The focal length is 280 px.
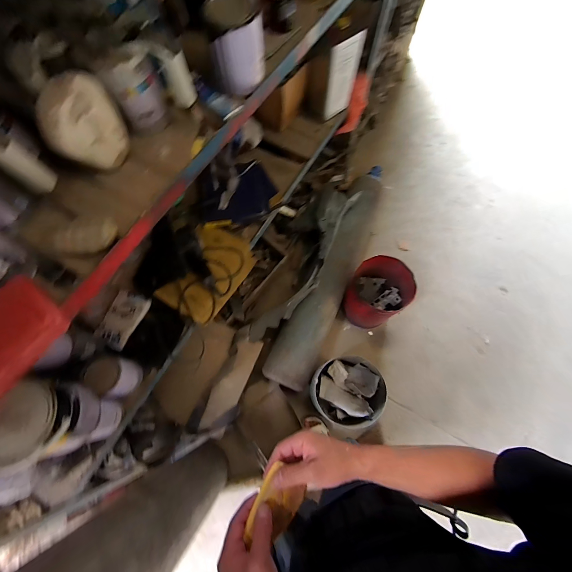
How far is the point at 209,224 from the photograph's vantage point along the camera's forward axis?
102.4 cm

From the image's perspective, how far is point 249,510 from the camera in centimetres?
35.0

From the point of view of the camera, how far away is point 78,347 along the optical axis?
0.762 m

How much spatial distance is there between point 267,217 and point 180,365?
0.653 meters

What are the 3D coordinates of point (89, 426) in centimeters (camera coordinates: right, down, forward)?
(-46.8, 33.7, 65.2)

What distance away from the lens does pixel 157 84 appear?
20.19 inches

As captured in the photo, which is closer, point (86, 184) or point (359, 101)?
point (86, 184)

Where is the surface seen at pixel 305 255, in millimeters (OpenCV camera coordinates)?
(103, -164, 1474)

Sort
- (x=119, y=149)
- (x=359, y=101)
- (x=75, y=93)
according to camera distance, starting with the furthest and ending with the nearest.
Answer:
(x=359, y=101) → (x=119, y=149) → (x=75, y=93)

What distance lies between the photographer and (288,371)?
1.132 meters

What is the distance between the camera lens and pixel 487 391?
1.373 metres

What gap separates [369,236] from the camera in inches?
61.06

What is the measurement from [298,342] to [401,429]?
0.612 meters

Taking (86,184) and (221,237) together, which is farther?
(221,237)

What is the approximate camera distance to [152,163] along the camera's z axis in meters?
0.545

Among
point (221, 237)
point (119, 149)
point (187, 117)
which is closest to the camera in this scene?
point (119, 149)

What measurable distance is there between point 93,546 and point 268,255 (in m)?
1.058

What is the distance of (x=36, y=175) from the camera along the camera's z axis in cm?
42.8

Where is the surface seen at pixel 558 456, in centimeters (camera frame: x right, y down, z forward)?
(141.7, 88.9, 142.9)

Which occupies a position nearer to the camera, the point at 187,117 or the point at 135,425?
the point at 187,117

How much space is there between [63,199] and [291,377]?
929 mm

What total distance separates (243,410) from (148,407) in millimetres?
397

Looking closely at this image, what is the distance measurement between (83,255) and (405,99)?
2.163 metres
